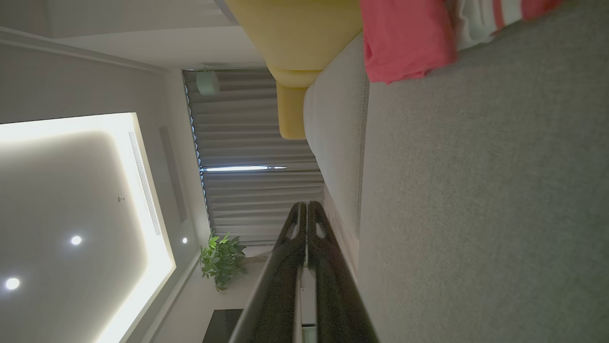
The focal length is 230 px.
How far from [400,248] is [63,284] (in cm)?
289.4

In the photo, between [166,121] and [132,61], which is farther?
[166,121]

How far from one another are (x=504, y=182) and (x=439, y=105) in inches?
3.11

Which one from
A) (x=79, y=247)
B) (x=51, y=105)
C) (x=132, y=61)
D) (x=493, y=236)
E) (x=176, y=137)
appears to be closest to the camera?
(x=493, y=236)

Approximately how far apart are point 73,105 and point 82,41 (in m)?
0.59

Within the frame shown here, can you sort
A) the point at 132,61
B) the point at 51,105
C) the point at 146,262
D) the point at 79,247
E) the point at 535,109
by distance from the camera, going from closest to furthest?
the point at 535,109 → the point at 51,105 → the point at 79,247 → the point at 132,61 → the point at 146,262

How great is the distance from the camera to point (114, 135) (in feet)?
8.47

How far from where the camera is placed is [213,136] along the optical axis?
366.2cm

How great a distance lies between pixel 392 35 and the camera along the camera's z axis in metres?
0.18

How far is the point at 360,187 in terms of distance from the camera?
23.40 inches

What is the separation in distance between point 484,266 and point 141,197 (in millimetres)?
3600

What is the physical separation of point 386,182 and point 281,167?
3640 mm

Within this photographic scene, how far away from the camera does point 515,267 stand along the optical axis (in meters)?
0.12

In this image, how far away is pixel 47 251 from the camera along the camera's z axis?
1.82 metres

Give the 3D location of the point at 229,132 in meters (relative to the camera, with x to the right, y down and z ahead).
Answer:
(-1.170, -0.898, 3.645)

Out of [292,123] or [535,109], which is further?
[292,123]

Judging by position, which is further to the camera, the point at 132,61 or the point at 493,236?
the point at 132,61

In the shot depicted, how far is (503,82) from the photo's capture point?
12.3 cm

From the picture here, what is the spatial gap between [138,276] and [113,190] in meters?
1.14

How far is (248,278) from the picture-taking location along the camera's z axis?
355.8cm

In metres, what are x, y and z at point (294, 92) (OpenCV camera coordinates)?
(-0.116, -1.086, 2.600)

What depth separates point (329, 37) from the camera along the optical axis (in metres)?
0.67

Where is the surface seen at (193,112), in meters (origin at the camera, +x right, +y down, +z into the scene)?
(-1.680, -1.177, 3.529)
